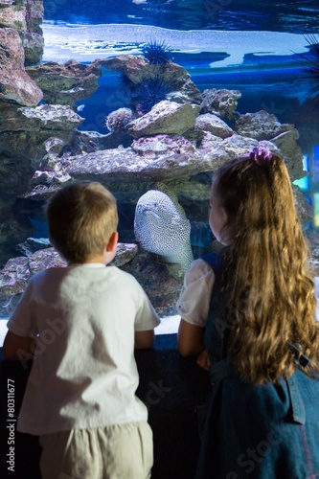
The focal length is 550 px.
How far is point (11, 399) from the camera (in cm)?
140.2
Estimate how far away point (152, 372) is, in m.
1.443
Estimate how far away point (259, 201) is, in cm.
135.4
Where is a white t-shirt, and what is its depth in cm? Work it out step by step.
Pixel: (82, 348)
Endpoints: (71, 428), (92, 263)
Apparent size = sqrt((92 - 71)^2 + (428 - 263)^2) = 166 px
Real size: about 40.0 cm
Distance from the camera = focal length * real size / apparent size = 550 * 40.0 / 166 = 132.5 cm
